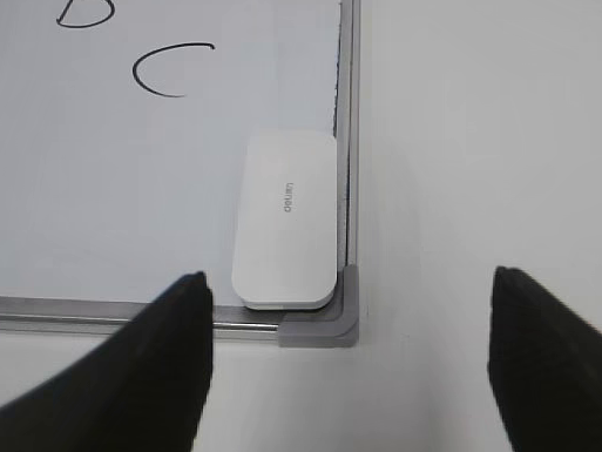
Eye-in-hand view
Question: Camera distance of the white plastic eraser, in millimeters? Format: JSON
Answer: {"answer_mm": 372}

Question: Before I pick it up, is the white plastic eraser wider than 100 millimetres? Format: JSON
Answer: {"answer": false}

